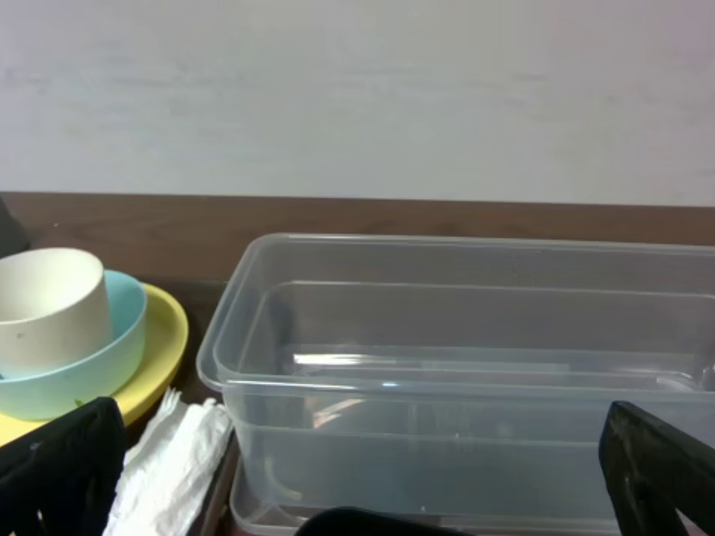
Would you agree or disagree that, from the camera's view, the cup is not on the gripper's left?
Disagree.
If x were measured rightward from the left edge, which of the cup and the image centre would have the higher x, the centre or the object?
The centre.
If we cropped this photo down to only its left half, would the part of the white napkin @ (173, 459) still be in it?
Yes.
